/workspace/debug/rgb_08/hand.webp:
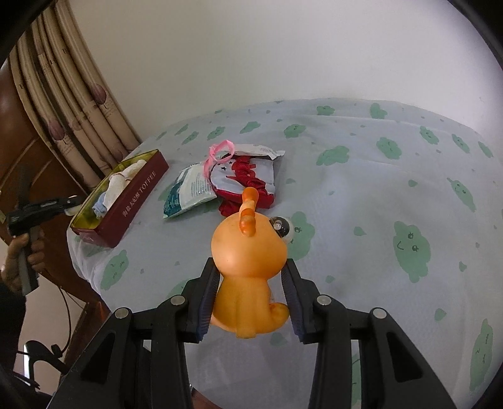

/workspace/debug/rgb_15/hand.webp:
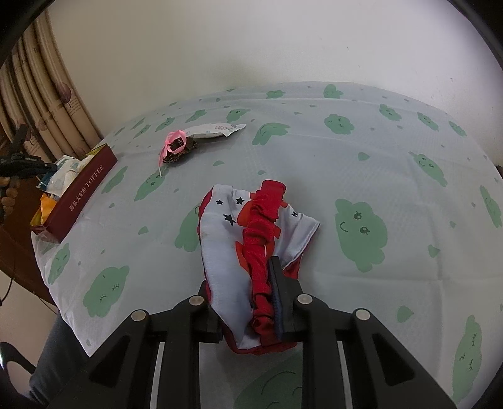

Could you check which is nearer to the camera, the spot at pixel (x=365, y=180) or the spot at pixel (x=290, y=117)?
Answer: the spot at pixel (x=365, y=180)
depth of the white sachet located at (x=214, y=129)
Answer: 237 mm
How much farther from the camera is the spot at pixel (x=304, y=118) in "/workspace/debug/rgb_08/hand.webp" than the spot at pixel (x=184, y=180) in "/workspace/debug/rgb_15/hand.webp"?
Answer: 155 mm
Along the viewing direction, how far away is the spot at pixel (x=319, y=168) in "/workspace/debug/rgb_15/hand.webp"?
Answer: 181 mm
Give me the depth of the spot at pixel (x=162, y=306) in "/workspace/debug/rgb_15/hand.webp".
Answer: 123 mm
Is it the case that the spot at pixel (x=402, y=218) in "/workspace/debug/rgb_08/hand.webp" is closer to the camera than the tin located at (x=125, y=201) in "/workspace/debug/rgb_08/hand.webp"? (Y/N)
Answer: Y
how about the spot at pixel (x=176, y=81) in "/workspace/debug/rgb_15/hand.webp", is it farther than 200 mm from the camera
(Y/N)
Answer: Y
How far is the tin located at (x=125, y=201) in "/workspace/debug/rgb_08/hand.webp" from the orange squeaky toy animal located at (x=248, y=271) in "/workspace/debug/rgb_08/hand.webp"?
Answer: 309 mm
